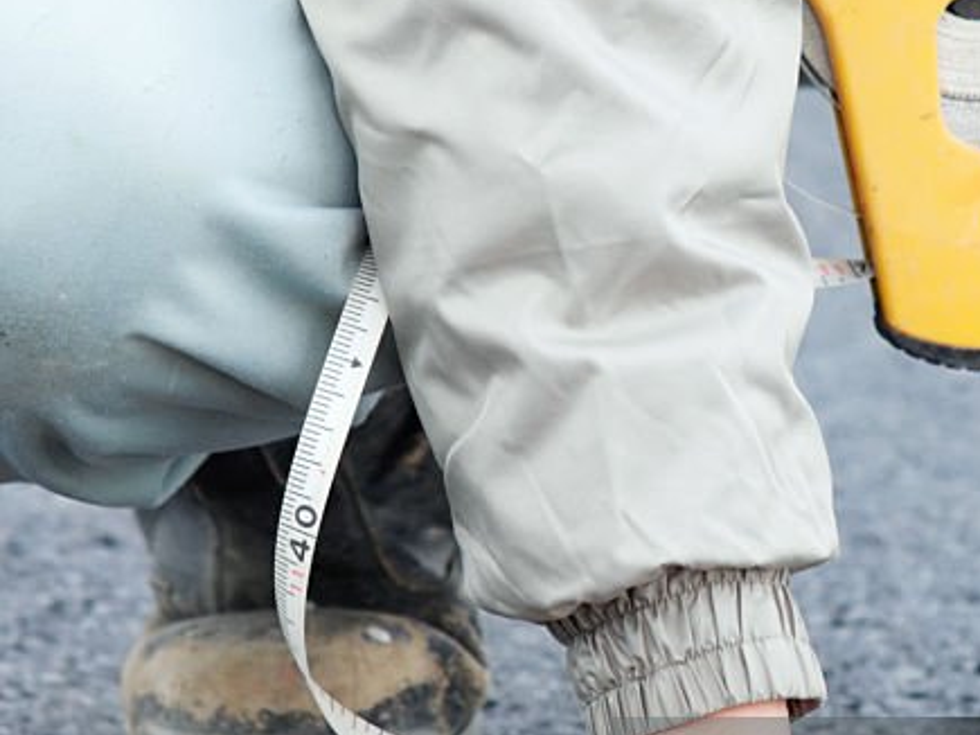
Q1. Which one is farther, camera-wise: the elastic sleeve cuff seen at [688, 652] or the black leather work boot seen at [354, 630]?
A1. The black leather work boot is the farther one.

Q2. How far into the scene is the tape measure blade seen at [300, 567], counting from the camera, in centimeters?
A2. About 129.2 centimeters from the camera.

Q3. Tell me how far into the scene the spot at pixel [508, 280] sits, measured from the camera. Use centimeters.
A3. 123.2 centimeters.

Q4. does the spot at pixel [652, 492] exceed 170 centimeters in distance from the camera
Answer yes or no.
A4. no

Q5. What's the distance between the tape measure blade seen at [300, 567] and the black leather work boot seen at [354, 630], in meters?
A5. approx 0.281 meters

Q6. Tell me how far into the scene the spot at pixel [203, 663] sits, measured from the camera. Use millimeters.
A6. Estimated at 1543 millimeters.

